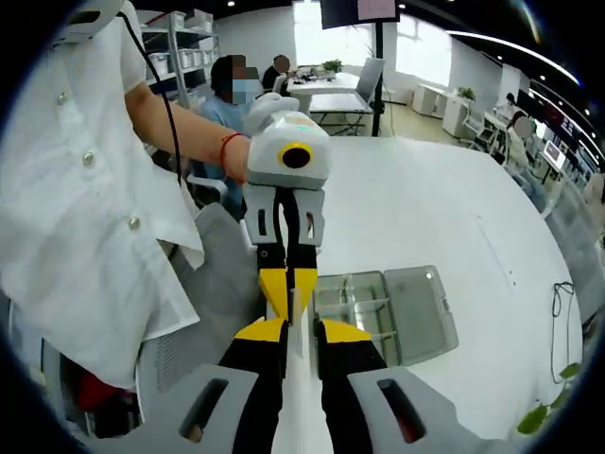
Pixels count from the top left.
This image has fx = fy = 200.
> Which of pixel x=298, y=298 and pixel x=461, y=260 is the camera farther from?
pixel x=461, y=260
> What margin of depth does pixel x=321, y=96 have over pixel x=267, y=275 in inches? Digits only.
28.8
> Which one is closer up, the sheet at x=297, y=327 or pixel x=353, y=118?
sheet at x=297, y=327
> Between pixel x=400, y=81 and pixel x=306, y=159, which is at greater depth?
pixel x=400, y=81
